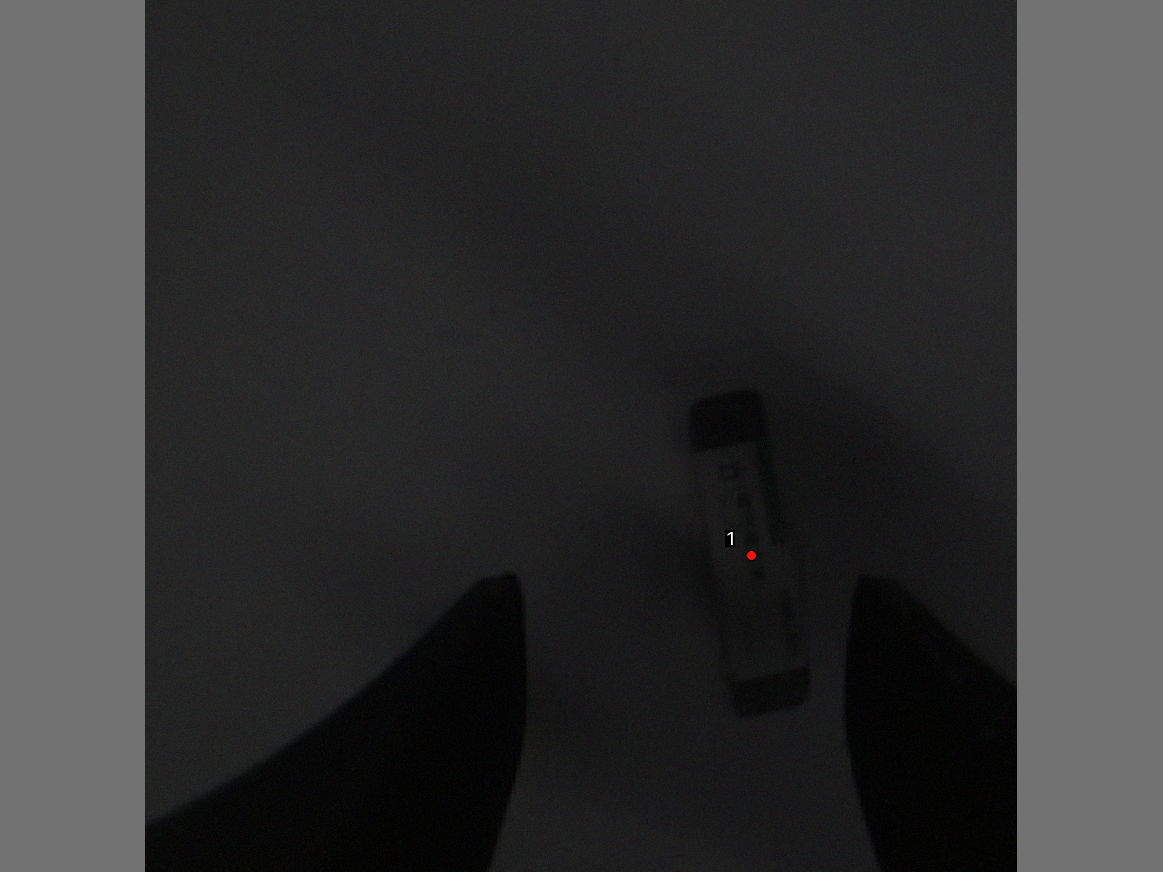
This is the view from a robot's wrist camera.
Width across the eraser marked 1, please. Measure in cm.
1.7 centimeters.
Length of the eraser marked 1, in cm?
6.4 centimeters.
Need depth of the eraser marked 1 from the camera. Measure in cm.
17.5 centimeters.
